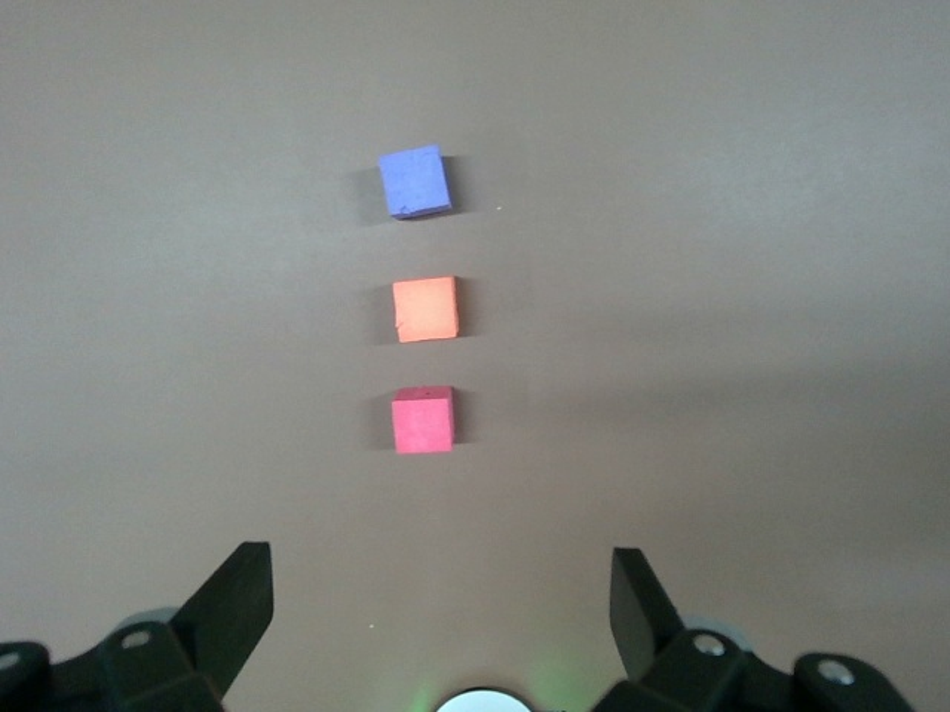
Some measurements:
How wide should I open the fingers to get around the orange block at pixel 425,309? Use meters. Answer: 0.064 m
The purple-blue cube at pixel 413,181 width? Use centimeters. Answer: 6.4 cm
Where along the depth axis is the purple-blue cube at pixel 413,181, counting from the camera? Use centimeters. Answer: 57.1 cm
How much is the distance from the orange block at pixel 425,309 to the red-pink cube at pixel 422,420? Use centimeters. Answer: 11.9 cm
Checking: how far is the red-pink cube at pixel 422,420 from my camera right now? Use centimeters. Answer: 61.4 cm
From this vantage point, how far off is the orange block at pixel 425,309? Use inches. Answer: 23.2 in
